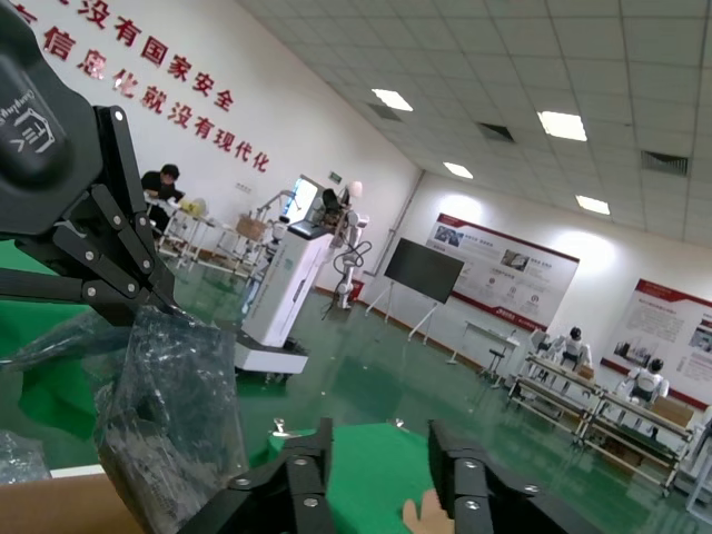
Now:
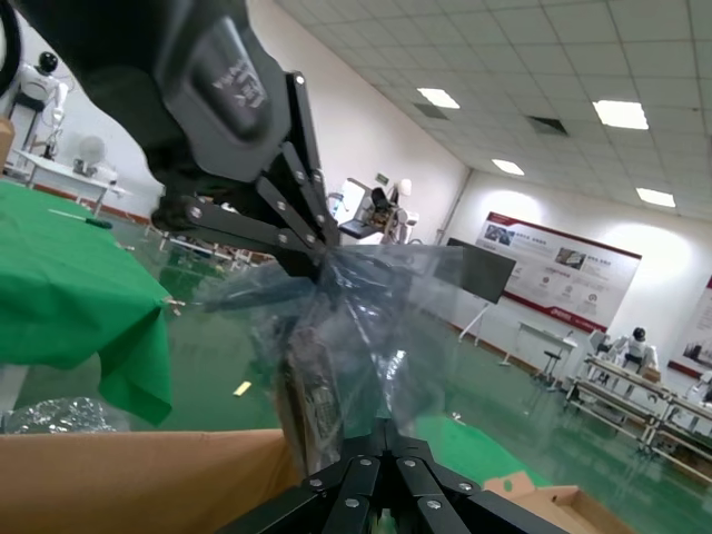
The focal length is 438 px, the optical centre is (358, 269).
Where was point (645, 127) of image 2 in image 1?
[584, 139]
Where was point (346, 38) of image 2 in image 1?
[301, 34]
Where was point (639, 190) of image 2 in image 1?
[578, 198]
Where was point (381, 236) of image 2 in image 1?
[331, 237]
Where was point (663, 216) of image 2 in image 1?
[599, 222]
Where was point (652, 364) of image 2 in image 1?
[586, 362]
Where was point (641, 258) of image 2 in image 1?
[579, 262]
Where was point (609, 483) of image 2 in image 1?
[545, 476]
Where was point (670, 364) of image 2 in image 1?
[602, 361]
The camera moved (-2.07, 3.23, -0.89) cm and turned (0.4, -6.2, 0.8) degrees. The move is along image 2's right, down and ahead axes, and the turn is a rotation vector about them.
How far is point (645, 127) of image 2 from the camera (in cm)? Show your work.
Same point in image 1: (584, 139)
Lens distortion: small
With the camera's turn undone = (584, 139) rotated by (-0.4, 6.2, -0.8) degrees = (645, 130)
Shift in y = 130 - 127 = 3 px, too small to triangulate
Depth ≈ 527.9 cm
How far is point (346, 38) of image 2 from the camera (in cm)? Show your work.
Same point in image 1: (301, 34)
Lens distortion: small
With the camera's turn undone = (301, 34) rotated by (-0.4, 6.2, -0.8) degrees = (346, 40)
Shift in y = 40 - 38 = 2 px, too small to triangulate
Depth ≈ 650.2 cm
